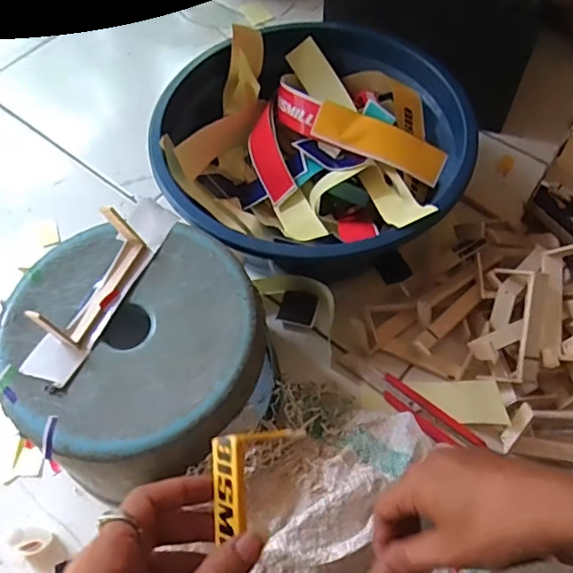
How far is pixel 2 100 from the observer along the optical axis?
2.807 ft

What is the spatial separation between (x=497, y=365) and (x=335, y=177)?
0.885 ft

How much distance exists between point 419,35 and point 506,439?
0.482 meters

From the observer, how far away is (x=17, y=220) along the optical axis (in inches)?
29.32

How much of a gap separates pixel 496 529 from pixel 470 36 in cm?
56.4

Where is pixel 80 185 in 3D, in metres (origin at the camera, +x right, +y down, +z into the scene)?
(-0.281, -0.138, 0.761)

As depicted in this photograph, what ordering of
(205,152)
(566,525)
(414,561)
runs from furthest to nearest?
(205,152) > (414,561) > (566,525)

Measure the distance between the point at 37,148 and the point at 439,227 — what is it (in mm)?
568

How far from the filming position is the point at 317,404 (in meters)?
0.553

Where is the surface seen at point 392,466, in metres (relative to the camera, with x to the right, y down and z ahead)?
(0.094, 0.160, 0.495)

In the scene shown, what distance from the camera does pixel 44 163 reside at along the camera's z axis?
783 millimetres

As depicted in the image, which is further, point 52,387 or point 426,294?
point 426,294

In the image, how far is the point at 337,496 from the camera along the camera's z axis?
452 millimetres

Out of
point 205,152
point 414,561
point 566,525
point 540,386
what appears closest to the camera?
point 566,525

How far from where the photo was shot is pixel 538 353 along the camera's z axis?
0.557 m

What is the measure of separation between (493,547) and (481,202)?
1.701 feet

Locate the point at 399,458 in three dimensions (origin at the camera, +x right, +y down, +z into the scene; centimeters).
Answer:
(10.2, 15.6, 50.3)

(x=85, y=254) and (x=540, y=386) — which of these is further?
(x=540, y=386)

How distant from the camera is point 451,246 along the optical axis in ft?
2.142

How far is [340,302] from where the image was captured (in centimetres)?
61.8

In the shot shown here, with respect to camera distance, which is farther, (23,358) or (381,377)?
(381,377)

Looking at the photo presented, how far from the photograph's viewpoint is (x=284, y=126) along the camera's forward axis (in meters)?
0.691

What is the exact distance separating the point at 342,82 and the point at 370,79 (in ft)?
0.123
